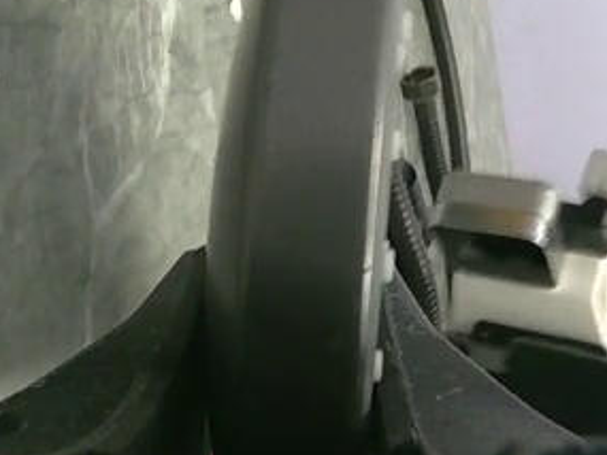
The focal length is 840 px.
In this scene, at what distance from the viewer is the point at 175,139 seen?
260 mm

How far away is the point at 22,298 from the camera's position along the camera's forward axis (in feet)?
0.632

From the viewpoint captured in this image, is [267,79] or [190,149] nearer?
[267,79]

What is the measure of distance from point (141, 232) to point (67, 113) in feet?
0.141

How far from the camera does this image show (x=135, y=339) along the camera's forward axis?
10.4 centimetres

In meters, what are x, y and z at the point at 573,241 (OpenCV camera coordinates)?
(0.091, 0.005, 0.279)

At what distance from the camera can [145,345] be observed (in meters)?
0.101

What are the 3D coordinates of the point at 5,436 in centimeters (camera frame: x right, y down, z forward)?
(-2.5, 1.8, 7.2)

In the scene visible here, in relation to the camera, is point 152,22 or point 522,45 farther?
point 522,45

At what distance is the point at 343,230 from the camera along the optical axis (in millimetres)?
89

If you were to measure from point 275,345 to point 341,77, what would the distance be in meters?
0.030

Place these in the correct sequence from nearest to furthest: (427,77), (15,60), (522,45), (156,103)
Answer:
1. (15,60)
2. (156,103)
3. (427,77)
4. (522,45)

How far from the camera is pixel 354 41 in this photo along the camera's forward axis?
0.093m

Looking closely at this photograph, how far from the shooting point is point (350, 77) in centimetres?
9.2

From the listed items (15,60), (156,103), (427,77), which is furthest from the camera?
(427,77)

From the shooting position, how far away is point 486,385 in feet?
0.299

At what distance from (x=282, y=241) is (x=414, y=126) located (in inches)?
17.35

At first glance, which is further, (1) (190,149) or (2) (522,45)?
(2) (522,45)

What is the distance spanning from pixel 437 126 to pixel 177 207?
0.989 ft

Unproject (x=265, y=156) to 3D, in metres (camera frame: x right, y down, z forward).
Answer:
(-0.004, -0.008, 0.090)

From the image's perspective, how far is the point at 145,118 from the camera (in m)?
0.245
